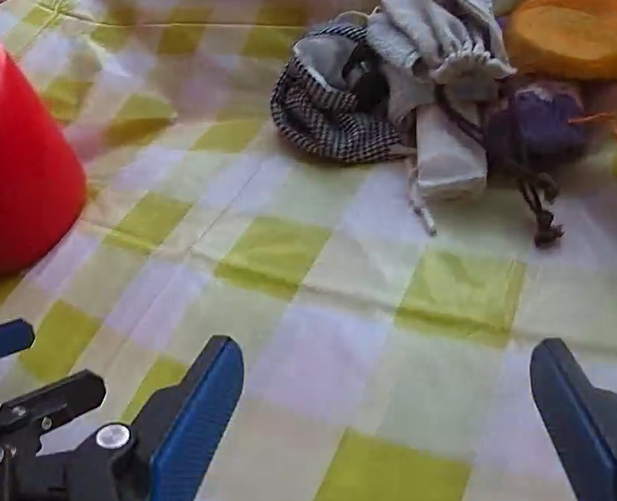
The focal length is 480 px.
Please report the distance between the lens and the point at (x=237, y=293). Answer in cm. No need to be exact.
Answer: 27 cm
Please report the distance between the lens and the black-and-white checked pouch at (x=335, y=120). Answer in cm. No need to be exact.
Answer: 33 cm
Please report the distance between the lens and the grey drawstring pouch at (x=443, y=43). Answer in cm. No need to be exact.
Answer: 26 cm
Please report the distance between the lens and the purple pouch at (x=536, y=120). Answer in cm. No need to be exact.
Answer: 25 cm
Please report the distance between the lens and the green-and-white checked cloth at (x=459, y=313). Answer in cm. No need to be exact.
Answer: 22 cm
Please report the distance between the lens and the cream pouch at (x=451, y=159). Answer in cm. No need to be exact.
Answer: 26 cm
